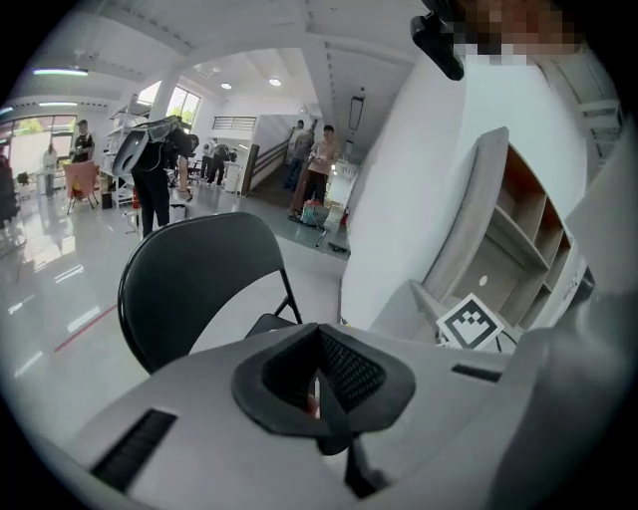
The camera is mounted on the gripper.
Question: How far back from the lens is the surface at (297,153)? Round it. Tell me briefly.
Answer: The surface at (297,153) sits about 344 centimetres away.

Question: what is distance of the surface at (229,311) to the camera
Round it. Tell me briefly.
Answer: Approximately 96 centimetres.

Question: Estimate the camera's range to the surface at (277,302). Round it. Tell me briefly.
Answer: Close to 120 centimetres.

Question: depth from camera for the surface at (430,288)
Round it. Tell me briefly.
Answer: It's 45 centimetres away.

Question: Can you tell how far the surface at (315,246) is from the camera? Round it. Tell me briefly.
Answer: 182 centimetres or so.

